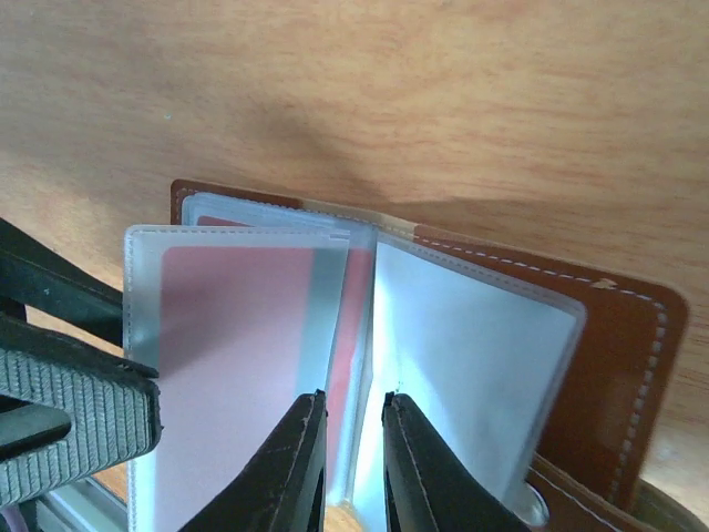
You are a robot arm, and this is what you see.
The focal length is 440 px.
From the camera's viewpoint, the farther of the point at column 335, row 419 and the point at column 624, row 248 is the point at column 335, row 419.
From the lens, the point at column 648, row 96 is about 89 mm away.
distance from the point at column 269, row 285 to the point at column 145, row 210 is roughly 100 mm
Seen from the camera, the point at column 145, row 210 lies at a depth of 178 mm.
The point at column 269, row 285 appears at a camera distance of 106 mm.
Of the two, the point at column 661, row 215 and the point at column 443, row 136, the farther is the point at column 443, row 136.
